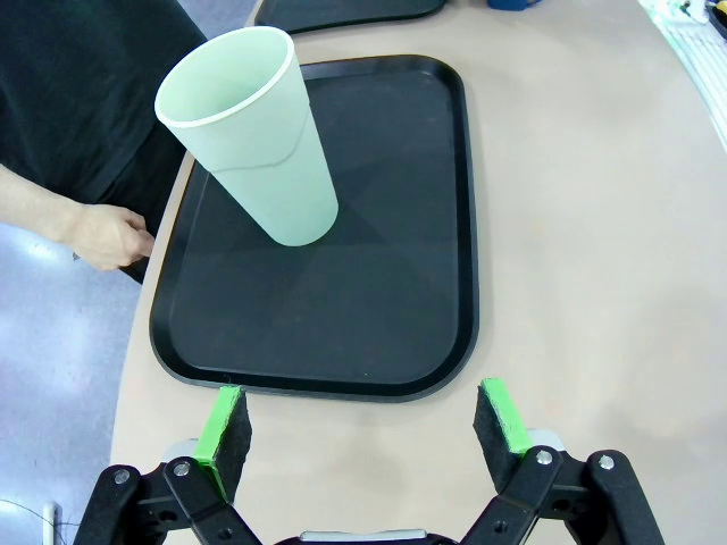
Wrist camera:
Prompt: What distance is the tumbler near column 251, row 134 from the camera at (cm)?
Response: 20.5 centimeters

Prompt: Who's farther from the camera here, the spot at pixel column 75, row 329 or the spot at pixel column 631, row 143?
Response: the spot at pixel column 75, row 329

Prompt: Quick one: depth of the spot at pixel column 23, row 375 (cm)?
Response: 143.2 centimeters

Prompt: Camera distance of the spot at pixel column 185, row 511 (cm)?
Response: 7.9 centimeters

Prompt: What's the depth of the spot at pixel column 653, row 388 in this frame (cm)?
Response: 24.3 centimeters

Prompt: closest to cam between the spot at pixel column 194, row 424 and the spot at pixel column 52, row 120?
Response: the spot at pixel column 194, row 424

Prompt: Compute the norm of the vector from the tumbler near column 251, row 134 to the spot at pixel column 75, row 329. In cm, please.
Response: 174.8 centimeters

